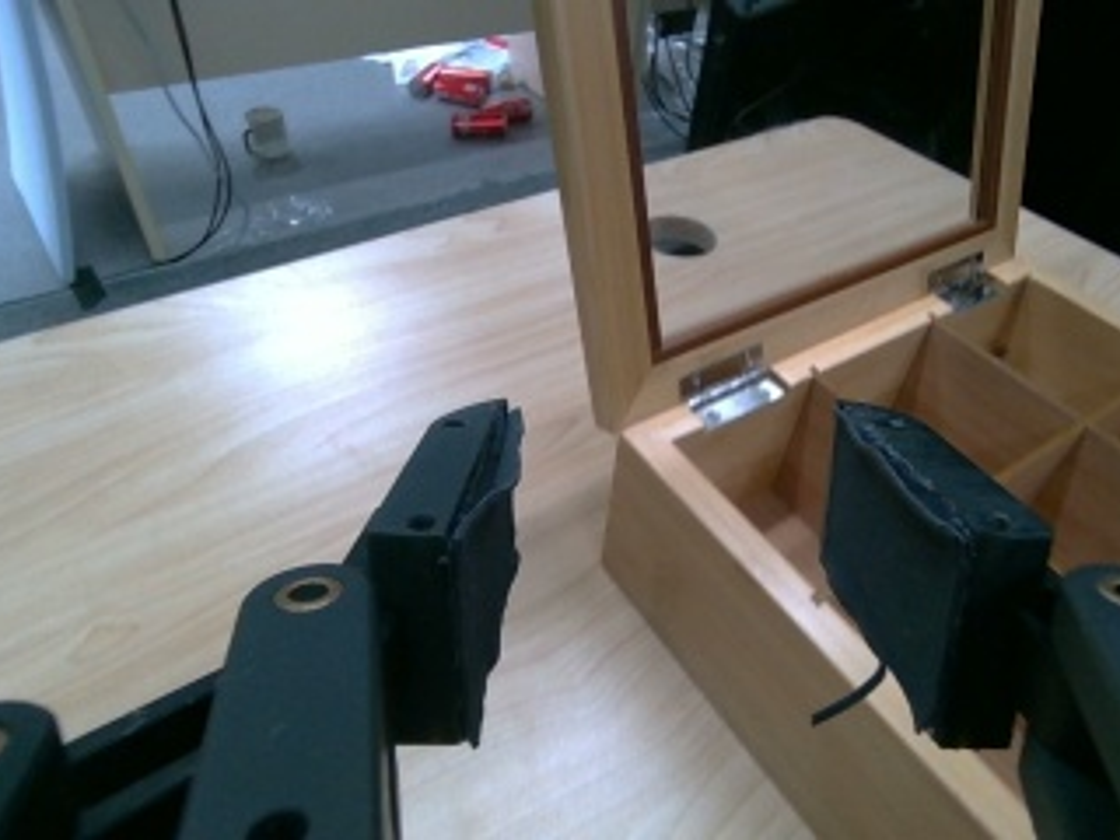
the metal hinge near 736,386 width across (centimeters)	2.1
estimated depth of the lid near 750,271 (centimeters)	28.5
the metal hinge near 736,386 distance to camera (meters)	0.267
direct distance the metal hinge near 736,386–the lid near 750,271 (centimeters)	4.8
